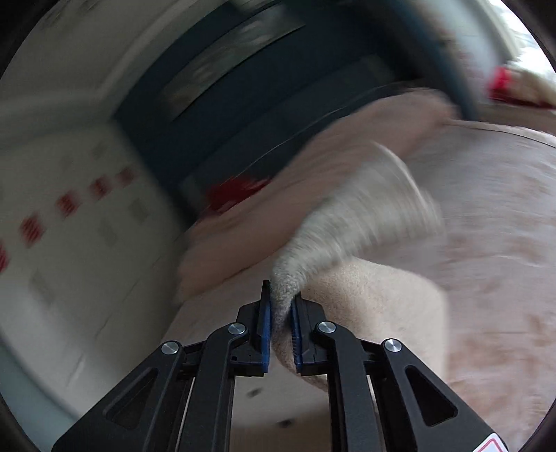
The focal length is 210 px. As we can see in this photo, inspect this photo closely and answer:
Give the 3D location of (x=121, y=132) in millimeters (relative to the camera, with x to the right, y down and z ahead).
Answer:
(-1821, -1172, 1787)

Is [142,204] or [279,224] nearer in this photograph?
[279,224]

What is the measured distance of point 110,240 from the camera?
131.9 cm

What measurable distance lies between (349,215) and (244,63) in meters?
1.955

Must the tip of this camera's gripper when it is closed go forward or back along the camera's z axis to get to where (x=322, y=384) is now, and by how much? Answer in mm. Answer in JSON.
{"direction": "back", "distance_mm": 26}

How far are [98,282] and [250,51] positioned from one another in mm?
2177

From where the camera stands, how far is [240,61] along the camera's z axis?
1.399 m

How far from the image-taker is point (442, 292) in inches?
10.45

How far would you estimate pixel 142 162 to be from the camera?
1918 millimetres

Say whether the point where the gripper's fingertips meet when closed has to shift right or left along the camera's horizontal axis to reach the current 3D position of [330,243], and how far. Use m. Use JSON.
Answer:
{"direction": "right", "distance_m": 0.032}

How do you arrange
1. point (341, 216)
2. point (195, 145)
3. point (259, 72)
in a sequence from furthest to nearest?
1. point (195, 145)
2. point (259, 72)
3. point (341, 216)

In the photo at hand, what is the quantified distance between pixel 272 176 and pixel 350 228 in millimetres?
1570

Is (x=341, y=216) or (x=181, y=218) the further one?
(x=181, y=218)

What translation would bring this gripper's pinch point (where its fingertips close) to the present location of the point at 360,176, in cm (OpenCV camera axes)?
(6.2, -8.1, 2.7)

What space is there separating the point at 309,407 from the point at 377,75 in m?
1.936

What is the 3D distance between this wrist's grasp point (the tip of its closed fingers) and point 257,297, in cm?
56.1

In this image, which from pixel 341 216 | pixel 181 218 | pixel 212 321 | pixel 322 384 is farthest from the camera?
pixel 181 218

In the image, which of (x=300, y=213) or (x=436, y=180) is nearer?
(x=436, y=180)

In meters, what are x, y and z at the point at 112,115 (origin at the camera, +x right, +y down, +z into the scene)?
(-1.978, -1.401, 1.691)

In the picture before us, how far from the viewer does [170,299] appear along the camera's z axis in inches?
61.94

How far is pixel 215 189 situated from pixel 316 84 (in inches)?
44.25

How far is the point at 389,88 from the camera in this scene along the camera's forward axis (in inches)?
48.49

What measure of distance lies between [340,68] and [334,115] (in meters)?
0.451

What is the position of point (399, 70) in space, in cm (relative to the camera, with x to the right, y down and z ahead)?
(103.1, -139.6, 122.5)

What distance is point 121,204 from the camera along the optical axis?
155.9 cm

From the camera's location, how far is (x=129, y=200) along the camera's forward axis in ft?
5.462

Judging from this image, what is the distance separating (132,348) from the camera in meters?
1.050
